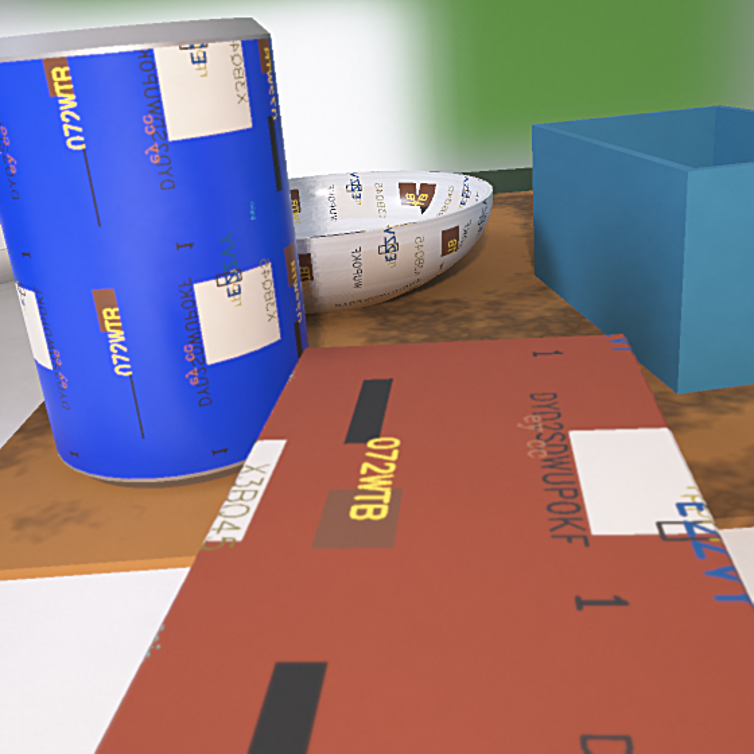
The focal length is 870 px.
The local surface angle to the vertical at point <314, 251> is 6°.
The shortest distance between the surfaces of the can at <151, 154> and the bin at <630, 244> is 4.1 inches.
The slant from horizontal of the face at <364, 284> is 45°.
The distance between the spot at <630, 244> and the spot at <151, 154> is 6.0 inches.
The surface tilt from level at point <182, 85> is 90°.
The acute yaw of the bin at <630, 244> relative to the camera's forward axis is 6°.
